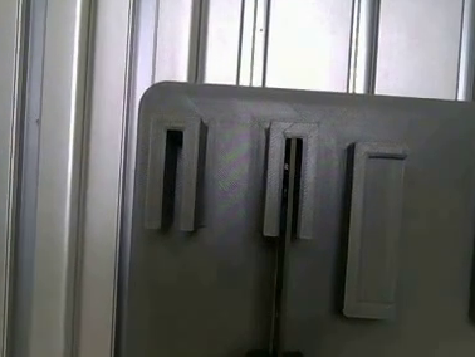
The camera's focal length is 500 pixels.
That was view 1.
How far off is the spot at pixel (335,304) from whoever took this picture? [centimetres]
From the viewpoint of this photo, the spot at pixel (335,304) is 16.8 cm away.
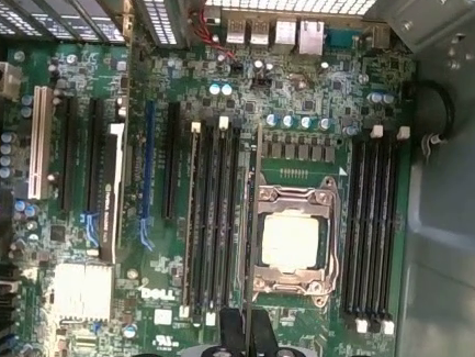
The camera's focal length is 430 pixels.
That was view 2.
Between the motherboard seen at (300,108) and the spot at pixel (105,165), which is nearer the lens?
For the spot at pixel (105,165) versus the motherboard seen at (300,108), closer to the camera is the spot at pixel (105,165).
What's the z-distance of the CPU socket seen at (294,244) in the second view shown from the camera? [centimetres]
The distance between the lens and the CPU socket seen at (294,244) in the second view shown is 33.5 cm.
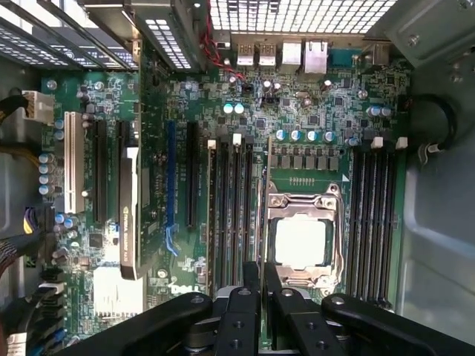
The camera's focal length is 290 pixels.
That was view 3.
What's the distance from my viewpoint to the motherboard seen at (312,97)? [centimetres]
The motherboard seen at (312,97) lies at roughly 25.1 cm from the camera.
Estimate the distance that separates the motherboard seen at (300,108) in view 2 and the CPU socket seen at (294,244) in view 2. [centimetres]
The distance separating the motherboard seen at (300,108) in view 2 and the CPU socket seen at (294,244) in view 2 is roughly 10.6 cm.
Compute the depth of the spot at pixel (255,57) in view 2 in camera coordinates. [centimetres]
As far as I can tell, the spot at pixel (255,57) in view 2 is 33.9 cm from the camera.
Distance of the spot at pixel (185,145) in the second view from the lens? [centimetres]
The camera sees the spot at pixel (185,145) in the second view at a depth of 33.8 cm.
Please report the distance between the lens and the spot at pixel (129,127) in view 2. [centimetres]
The photo places the spot at pixel (129,127) in view 2 at a depth of 27.1 cm.
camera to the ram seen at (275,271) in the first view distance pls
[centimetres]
From where the picture was taken, the ram seen at (275,271) in the first view is about 16.8 cm away.
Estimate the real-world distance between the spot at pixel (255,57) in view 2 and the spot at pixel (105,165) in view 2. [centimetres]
A string stretched from the spot at pixel (255,57) in view 2 to the spot at pixel (105,165) in view 2 would measure 14.8 cm.
